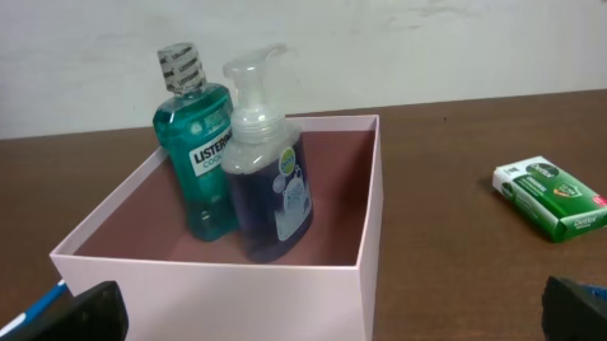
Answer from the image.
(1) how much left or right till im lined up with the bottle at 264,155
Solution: Close to 1.9in to the left.
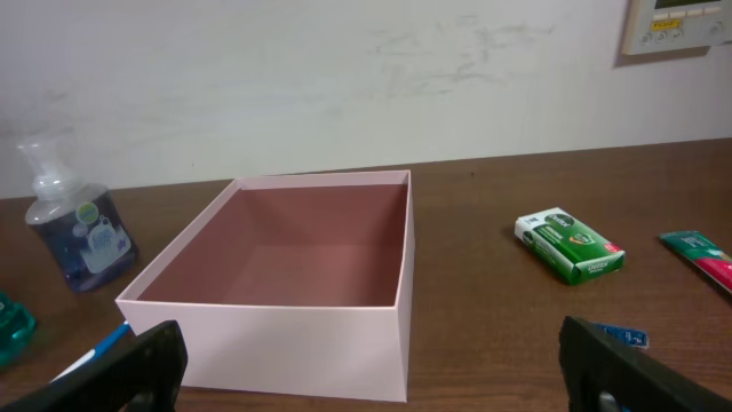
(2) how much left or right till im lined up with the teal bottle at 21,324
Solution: Close to 13.0in to the left.
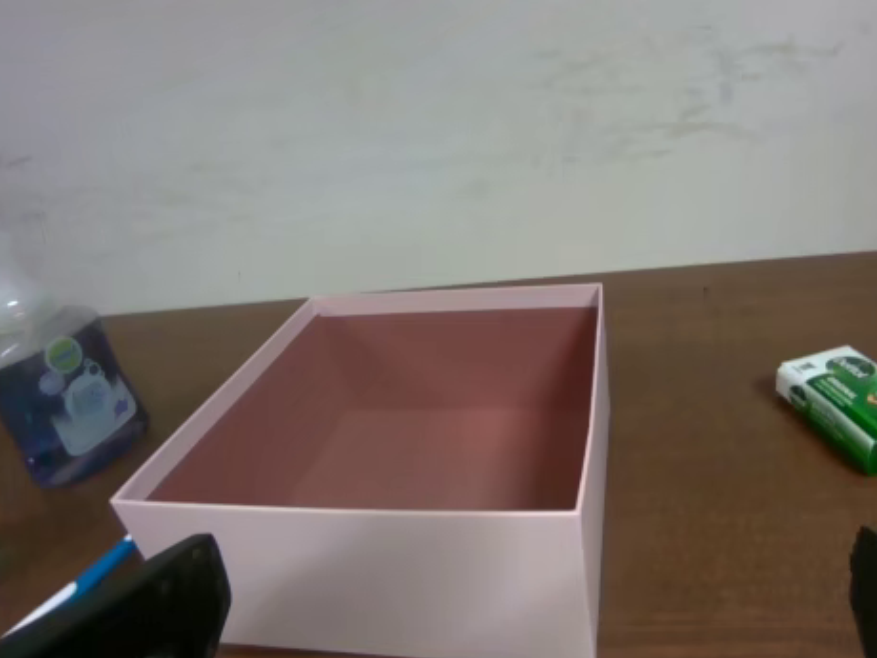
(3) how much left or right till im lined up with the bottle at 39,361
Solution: Close to 12.3in to the left.
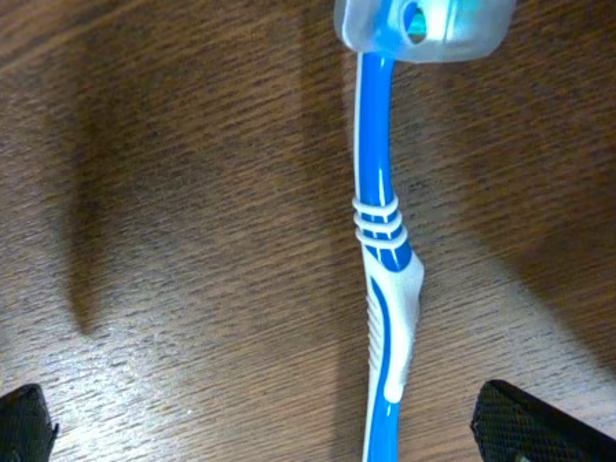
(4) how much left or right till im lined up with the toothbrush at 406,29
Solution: Close to 0.8in to the right.
